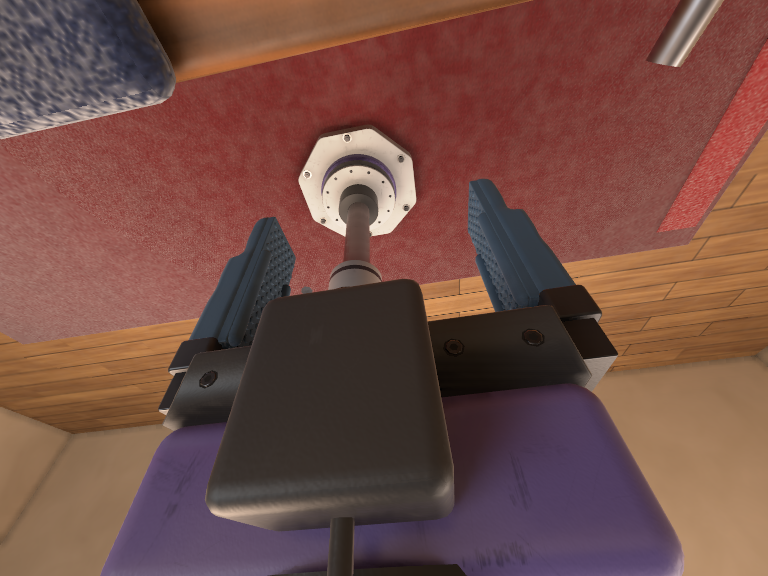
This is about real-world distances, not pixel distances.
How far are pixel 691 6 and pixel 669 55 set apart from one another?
22 millimetres

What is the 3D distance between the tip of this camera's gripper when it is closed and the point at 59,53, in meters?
0.188

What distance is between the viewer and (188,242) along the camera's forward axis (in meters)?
1.108

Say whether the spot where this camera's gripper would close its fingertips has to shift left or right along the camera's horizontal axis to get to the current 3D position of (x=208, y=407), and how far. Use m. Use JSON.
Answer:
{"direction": "left", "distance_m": 0.036}

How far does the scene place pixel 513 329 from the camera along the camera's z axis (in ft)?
0.229

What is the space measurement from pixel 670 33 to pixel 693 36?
12mm

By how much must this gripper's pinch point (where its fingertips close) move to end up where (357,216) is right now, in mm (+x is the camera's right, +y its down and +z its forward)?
(-66, -156, 641)

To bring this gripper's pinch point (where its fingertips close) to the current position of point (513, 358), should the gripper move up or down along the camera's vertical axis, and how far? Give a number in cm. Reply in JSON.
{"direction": "down", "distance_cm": 4.9}

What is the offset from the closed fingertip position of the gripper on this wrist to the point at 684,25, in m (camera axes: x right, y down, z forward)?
(0.178, -0.118, 0.018)

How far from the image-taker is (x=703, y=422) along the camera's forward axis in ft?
5.587

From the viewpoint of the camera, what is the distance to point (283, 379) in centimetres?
4.6

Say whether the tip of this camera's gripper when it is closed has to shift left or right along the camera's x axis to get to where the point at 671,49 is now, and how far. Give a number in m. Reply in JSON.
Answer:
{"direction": "right", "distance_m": 0.178}

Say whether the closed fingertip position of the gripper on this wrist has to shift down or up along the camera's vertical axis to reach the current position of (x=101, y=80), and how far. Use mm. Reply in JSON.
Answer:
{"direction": "up", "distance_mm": 81}

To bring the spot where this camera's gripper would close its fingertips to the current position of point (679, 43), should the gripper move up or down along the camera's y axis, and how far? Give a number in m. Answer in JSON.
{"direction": "up", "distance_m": 0.111}

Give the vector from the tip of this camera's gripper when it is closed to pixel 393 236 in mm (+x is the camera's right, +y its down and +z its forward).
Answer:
(41, -160, 971)

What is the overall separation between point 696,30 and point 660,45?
0.015 metres

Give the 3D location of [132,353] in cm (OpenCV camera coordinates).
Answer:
(-135.8, 35.4, 161.7)

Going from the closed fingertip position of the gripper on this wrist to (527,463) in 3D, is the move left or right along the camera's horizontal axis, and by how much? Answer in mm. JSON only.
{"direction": "right", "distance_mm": 29}

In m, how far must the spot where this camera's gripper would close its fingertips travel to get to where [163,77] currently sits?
0.154

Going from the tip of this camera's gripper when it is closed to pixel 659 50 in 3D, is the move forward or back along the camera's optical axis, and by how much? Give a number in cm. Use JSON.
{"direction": "forward", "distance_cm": 3.0}
